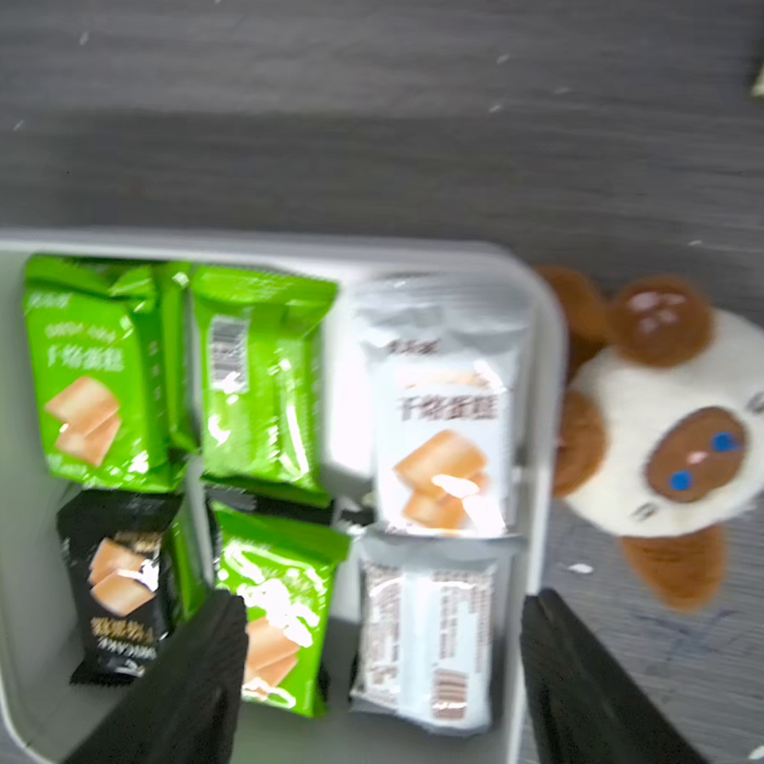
<question>What's the approach-axis offset to the plush cat from the fingertips, in millimetres?</question>
<answer>51</answer>
<question>Move the jaws to point at the plush cat: how far each way, in millimetres? Positive means left and down.</question>
<answer>-83, -5</answer>
